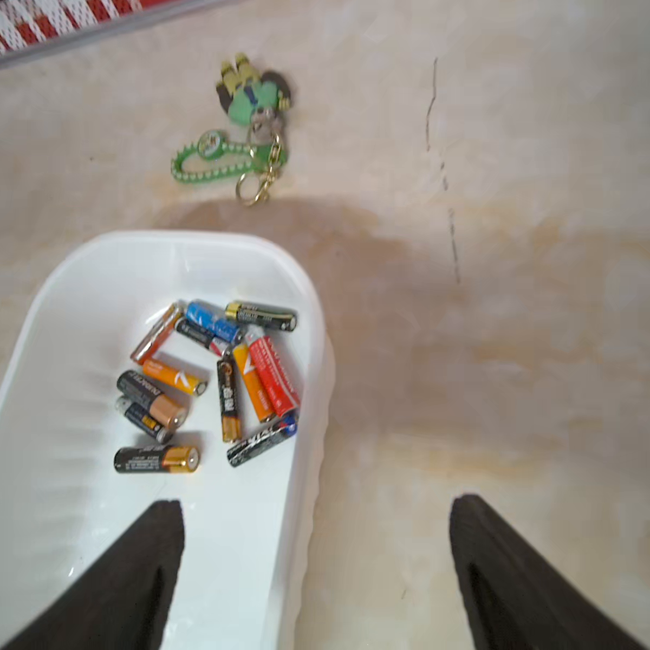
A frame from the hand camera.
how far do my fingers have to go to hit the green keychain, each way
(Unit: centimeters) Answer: 4.5 cm left, 10.5 cm up, 23.4 cm forward.
